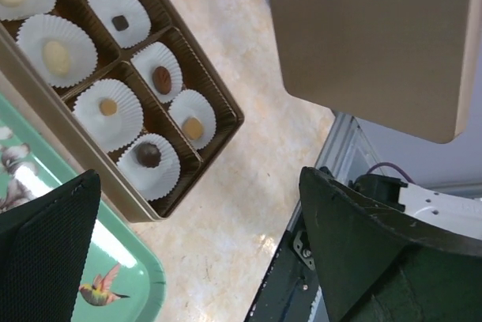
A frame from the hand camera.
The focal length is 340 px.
Query: Assuming the gripper does not move, does the brown lid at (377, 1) need to slide leftward to line up with it?
[1] No
[2] Yes
Result: 2
Query: would the gripper's fingertips end up short of the brown lid after going 300 mm forward?
[1] Yes
[2] No
Result: 2
